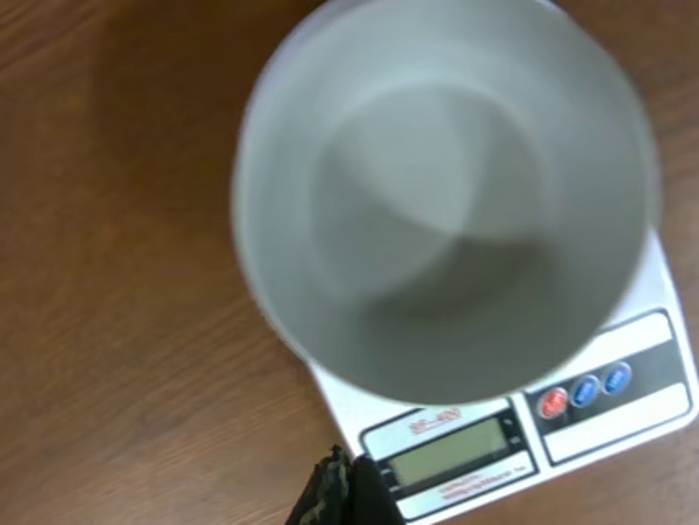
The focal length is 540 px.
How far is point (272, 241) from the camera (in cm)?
17.1
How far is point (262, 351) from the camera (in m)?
0.25
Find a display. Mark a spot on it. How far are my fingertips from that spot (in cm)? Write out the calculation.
Where the fingertips would meet: at (352, 486), depth ≈ 9.5 cm
Display: at (479, 441), depth ≈ 23.9 cm
Ahead = object depth - fingertip depth = 23.9 - 9.5 = 14.4 cm
Right of the fingertips ≈ 5.5 cm
Down from the fingertips ≈ 3.1 cm
Straight-line distance = √(ahead² + right² + down²) = √(14.4² + 5.5² + 3.1²) = 15.7 cm
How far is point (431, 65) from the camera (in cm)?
17.5
